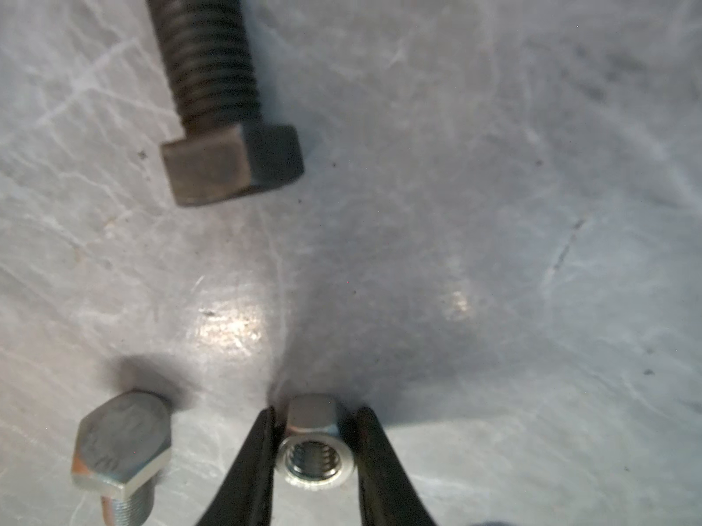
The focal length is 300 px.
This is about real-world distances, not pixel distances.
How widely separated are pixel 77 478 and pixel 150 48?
0.102m

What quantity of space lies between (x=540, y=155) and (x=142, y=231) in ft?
0.317

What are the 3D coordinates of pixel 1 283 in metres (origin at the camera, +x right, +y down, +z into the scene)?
(-0.102, 0.006, 0.075)

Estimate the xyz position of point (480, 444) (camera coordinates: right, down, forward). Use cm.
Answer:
(4.1, 5.5, 10.3)

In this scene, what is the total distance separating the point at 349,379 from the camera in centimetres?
9.2

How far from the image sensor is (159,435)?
3.28 inches

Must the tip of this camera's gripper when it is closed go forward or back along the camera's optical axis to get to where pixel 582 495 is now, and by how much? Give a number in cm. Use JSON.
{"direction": "forward", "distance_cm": 1.9}

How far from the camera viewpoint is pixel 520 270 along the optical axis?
0.263ft

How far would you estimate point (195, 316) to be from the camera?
0.081m

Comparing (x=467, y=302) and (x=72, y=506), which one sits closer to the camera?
(x=467, y=302)

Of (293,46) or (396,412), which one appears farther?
(396,412)

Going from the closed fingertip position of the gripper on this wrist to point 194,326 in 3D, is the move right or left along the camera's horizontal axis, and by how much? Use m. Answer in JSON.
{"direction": "left", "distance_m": 0.034}

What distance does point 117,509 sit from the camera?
0.287ft

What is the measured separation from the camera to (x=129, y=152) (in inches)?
2.52

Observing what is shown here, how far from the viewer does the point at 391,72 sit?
62mm

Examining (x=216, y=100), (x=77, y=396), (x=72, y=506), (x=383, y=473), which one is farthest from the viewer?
(x=72, y=506)

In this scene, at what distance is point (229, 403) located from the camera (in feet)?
0.308

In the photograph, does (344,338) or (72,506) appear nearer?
(344,338)

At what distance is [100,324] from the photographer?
81 millimetres

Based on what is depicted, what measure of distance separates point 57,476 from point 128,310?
89mm

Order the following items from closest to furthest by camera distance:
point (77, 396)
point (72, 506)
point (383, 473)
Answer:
1. point (383, 473)
2. point (77, 396)
3. point (72, 506)

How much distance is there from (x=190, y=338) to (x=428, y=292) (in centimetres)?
6.9

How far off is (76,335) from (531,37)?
5.36 inches

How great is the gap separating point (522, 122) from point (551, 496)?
0.118 meters

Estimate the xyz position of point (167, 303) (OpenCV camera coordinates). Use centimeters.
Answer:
(-5.3, 1.1, 7.9)

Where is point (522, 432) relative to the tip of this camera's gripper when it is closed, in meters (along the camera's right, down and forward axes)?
(0.066, 0.002, 0.007)

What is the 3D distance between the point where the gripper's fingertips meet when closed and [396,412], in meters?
0.027
